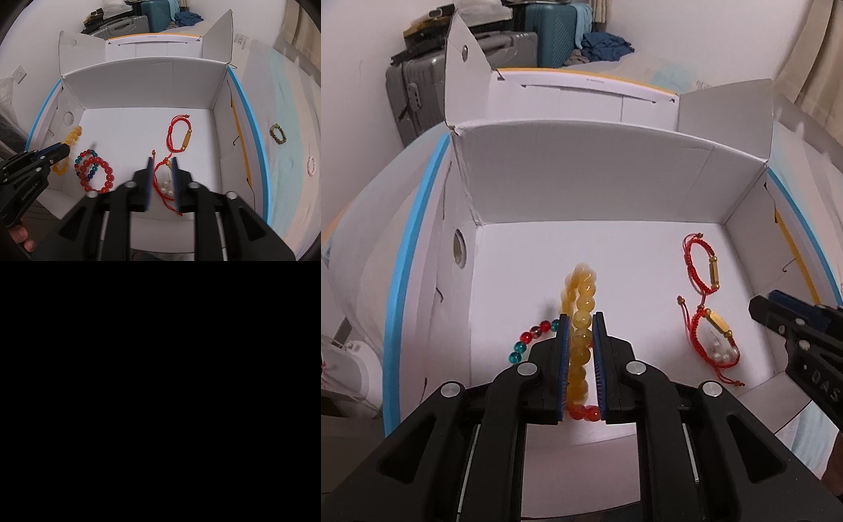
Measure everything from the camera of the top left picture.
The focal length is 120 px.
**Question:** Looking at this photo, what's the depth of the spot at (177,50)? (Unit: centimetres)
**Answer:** 34.5 cm

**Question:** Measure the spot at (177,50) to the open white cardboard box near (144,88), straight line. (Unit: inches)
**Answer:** 9.2 in

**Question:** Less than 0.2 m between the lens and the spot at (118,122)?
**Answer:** No

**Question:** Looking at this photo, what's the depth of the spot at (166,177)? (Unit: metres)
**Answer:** 0.195 m

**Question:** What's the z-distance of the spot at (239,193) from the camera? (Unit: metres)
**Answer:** 0.120 m

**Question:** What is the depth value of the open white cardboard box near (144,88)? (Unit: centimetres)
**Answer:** 22.5 cm

